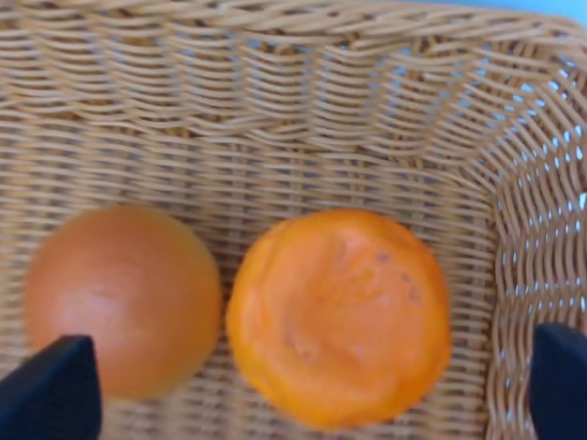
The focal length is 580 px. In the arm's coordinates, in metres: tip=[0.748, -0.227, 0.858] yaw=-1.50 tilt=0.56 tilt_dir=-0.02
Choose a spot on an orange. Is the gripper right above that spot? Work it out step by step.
Orange: pixel (339, 313)
Where the gripper would land: (294, 342)
Gap right in the picture ≈ 0.015 m
Gap up in the picture ≈ 0.009 m
Picture right, in the arm's axes = (cos(yaw), sin(yaw)) = (cos(-1.50), sin(-1.50)) = (0.071, -0.997)
Picture up, in the arm's axes = (-sin(yaw), cos(yaw)) = (0.997, 0.071)
Move = gap right · picture right + gap up · picture up = 0.015 · (0.071, -0.997) + 0.009 · (0.997, 0.071) = (0.010, -0.014) m
Target = tip + move = (0.748, -0.227) + (0.010, -0.014) = (0.758, -0.241) m
Length of the move = √(0.010² + (-0.014)²) = 0.017 m
Lined up (within 0.02 m)? 0.017 < 0.02, so yes
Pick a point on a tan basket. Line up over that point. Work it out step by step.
Tan basket: pixel (276, 90)
Where the gripper would land: (294, 342)
Gap right in the picture ≈ -0.005 m
Gap up in the picture ≈ 0.096 m
Picture right, in the arm's axes = (cos(yaw), sin(yaw)) = (cos(-1.50), sin(-1.50)) = (0.071, -0.997)
Picture up, in the arm's axes = (-sin(yaw), cos(yaw)) = (0.997, 0.071)
Move = gap right · picture right + gap up · picture up = -0.005 · (0.071, -0.997) + 0.096 · (0.997, 0.071) = (0.095, 0.012) m
Target = tip + move = (0.748, -0.227) + (0.095, 0.012) = (0.843, -0.215) m
Length of the move = √(0.095² + 0.012²) = 0.096 m
Lined up before the move (within 0.02 m)? 0.096 ≥ 0.02, so no
